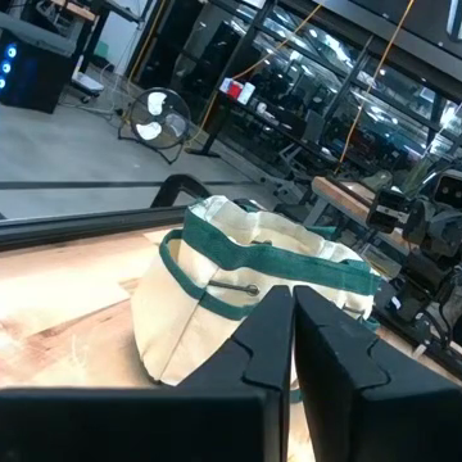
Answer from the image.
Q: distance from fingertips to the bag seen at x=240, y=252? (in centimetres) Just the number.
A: 18.5
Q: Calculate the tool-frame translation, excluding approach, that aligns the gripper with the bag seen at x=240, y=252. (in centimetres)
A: left: 2.2 / down: 5.6
